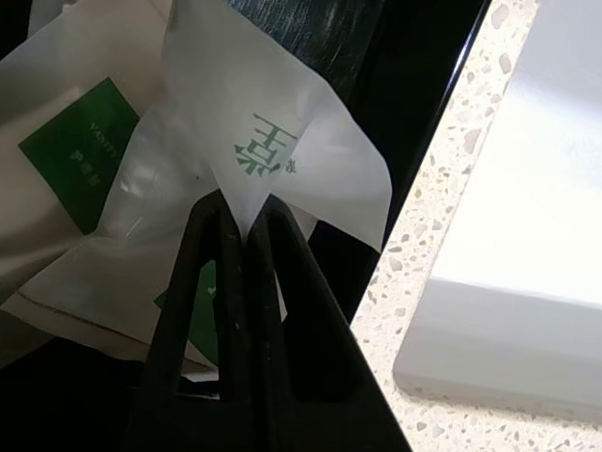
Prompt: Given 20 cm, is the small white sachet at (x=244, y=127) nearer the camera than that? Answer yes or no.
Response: Yes

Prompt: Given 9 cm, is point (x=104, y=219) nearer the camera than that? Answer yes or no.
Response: No

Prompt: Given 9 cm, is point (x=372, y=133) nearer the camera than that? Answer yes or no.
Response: No

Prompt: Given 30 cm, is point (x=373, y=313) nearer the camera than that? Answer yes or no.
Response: Yes

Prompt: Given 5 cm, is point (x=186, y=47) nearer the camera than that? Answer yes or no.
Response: No

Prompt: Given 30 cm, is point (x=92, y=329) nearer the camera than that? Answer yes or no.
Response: Yes

